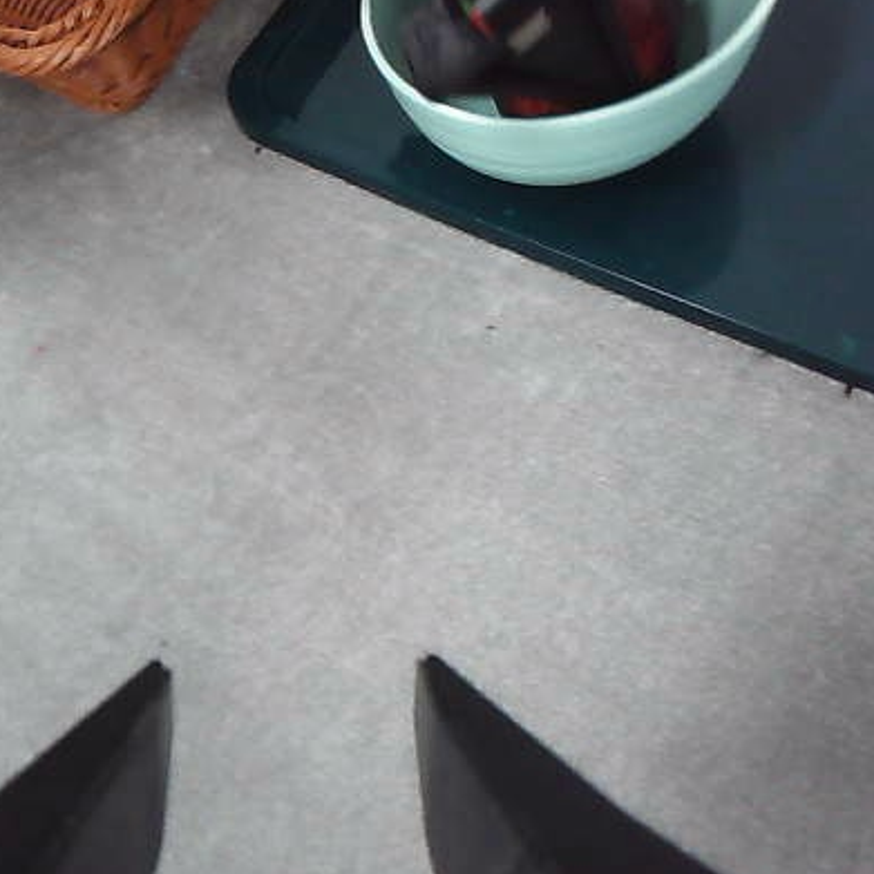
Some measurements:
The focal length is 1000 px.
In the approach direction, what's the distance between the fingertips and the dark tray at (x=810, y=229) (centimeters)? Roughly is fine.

About 20 cm, forward only.

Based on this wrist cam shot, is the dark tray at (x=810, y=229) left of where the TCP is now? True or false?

false

